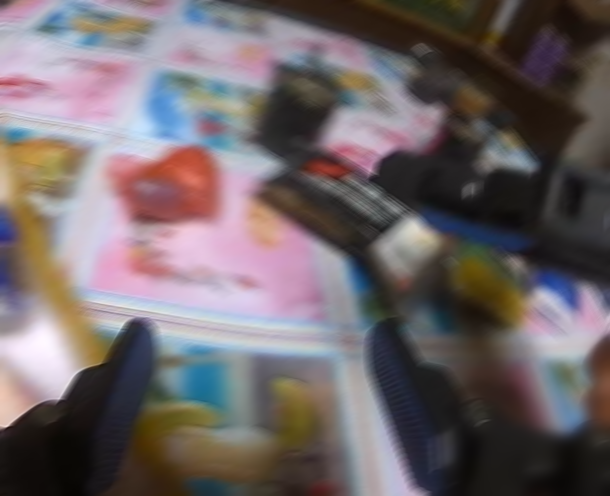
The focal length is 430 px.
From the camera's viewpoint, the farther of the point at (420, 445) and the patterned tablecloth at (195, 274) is the patterned tablecloth at (195, 274).
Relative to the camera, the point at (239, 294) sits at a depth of 23.0 centimeters.
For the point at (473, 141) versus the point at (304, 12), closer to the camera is the point at (473, 141).
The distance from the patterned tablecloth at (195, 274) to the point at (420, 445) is 17.1 centimeters.
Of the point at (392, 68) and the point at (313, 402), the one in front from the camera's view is the point at (313, 402).
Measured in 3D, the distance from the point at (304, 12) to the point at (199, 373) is 131.4 centimeters.
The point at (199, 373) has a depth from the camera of 18.9 centimeters.
